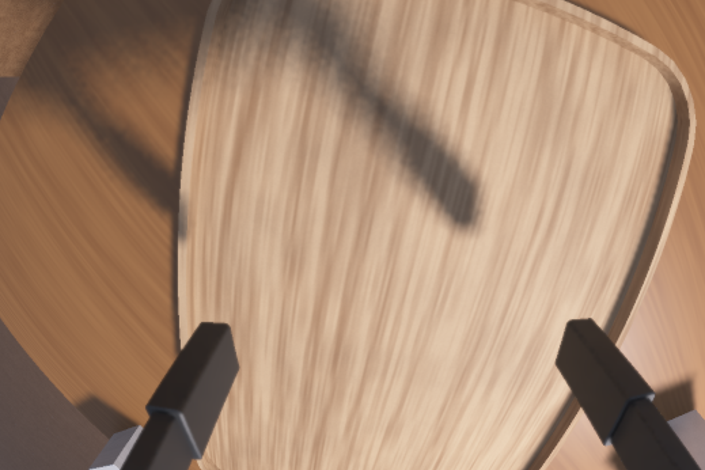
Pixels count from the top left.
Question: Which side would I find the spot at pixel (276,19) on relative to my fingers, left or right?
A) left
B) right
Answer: A

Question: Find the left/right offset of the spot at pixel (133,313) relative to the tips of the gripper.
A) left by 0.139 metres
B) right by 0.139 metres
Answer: A

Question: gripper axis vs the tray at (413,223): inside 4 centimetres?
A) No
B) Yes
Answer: B

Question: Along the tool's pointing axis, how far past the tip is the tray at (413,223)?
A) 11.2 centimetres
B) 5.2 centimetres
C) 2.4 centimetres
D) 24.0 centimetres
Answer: B

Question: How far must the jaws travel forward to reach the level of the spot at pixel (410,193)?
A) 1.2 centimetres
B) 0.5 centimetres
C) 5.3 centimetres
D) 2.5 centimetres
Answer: C

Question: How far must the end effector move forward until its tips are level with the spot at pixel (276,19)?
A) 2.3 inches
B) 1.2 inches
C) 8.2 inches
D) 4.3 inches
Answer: A

